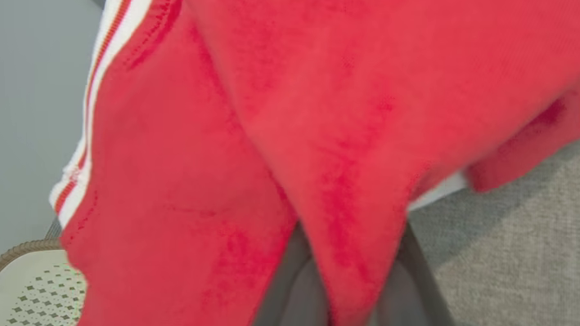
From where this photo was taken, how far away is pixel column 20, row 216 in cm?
53.0 cm

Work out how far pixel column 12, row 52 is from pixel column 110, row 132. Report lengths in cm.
45.8 cm

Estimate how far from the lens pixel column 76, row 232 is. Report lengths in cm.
15.2 cm

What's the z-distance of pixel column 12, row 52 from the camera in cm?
49.6 cm

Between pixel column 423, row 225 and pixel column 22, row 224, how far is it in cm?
55.3 cm

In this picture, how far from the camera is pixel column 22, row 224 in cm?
53.3 cm

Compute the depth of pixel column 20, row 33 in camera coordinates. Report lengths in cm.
50.1 cm

